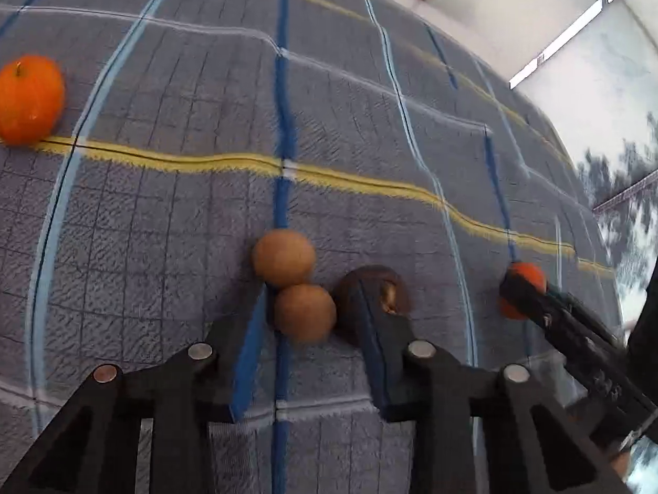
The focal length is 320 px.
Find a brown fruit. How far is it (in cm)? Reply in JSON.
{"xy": [283, 254], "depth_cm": 11.9}
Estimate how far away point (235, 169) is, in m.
0.15
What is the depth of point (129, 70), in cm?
14.3
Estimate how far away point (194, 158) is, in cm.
14.0
